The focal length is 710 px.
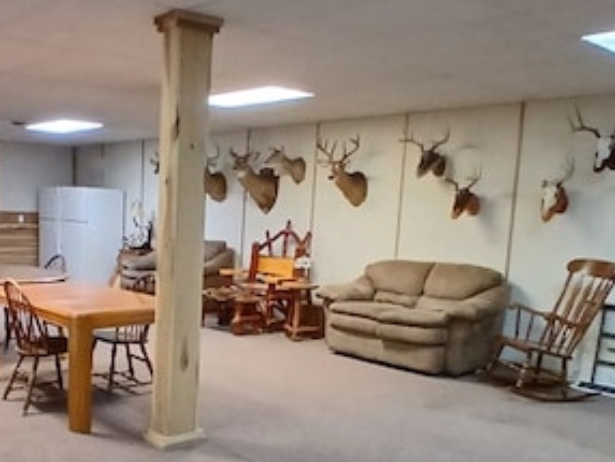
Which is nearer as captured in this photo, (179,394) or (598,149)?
(179,394)

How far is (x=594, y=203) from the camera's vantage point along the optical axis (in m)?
6.33

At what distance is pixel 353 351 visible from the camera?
6.77 metres

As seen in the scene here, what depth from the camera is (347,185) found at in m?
7.74

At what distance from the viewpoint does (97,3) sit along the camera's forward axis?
3.50m

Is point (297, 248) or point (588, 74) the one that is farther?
point (297, 248)

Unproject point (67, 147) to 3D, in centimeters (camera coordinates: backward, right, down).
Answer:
(-1167, -403, -141)

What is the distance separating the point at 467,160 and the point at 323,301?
1.91 m

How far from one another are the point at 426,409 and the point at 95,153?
804 centimetres

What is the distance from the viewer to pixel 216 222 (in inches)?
372

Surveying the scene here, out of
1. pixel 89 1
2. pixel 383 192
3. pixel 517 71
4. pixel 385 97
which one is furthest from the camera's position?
pixel 383 192

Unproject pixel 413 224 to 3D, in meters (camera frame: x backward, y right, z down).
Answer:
(-7.51, 1.02, -0.04)

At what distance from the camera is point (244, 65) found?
509 cm

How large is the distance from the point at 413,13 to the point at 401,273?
3.73m

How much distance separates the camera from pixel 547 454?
14.2 ft

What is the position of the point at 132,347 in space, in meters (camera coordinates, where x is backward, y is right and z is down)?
(-6.31, -1.61, 1.06)

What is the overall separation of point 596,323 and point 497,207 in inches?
52.6

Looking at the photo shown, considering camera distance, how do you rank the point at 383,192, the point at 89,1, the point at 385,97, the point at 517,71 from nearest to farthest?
the point at 89,1, the point at 517,71, the point at 385,97, the point at 383,192

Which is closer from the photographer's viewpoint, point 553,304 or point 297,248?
point 553,304

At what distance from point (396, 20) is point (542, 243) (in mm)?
3349

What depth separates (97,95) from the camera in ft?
20.9

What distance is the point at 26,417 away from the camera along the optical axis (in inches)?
162

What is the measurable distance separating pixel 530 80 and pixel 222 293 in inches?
150
